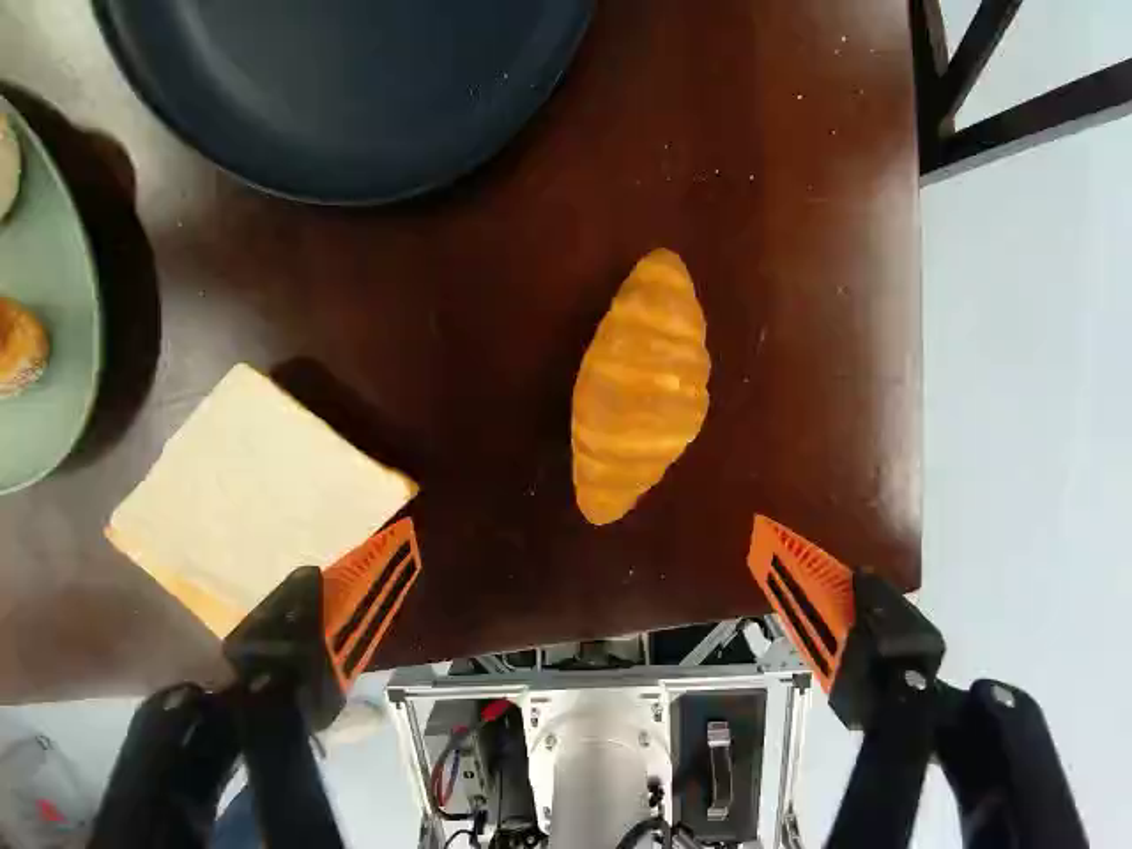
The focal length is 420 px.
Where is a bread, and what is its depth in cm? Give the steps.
Pixel: (259, 487)
Opposite edges: (174, 597), (326, 426)
Size in pixels = sqrt((326 - 174)^2 + (597 - 426)^2) = 229 px
Physical size ≈ 12.9 cm
Depth = focal length * physical size / size in pixels = 420 * 12.9 / 229 = 23.7 cm
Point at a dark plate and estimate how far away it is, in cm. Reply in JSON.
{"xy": [354, 91], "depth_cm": 20.1}
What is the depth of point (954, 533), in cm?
98.0
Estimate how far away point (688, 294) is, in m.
0.198
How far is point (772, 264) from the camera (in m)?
0.219
